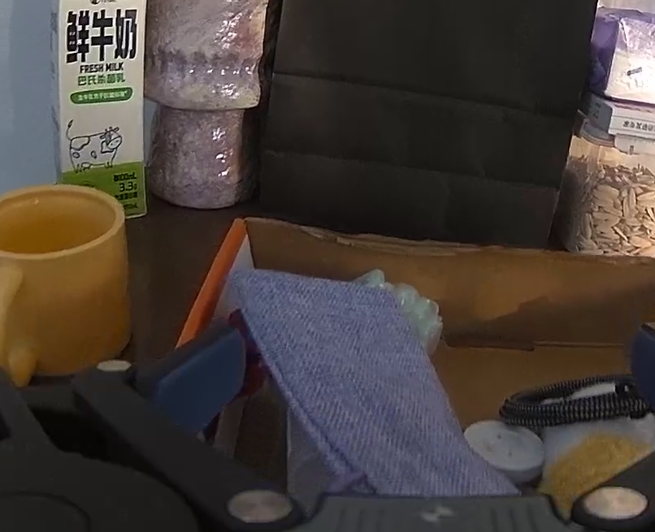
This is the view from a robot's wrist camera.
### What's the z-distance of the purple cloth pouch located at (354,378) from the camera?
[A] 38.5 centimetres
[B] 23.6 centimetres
B

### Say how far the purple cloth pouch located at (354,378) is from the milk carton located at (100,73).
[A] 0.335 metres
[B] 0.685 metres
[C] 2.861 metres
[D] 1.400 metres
A

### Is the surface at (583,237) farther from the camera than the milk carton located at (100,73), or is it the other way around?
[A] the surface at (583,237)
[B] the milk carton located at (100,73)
A

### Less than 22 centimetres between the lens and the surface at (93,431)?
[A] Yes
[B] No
A

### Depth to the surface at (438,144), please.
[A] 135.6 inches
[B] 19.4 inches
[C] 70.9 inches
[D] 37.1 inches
B

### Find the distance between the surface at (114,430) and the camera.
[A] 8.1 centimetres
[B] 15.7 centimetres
A

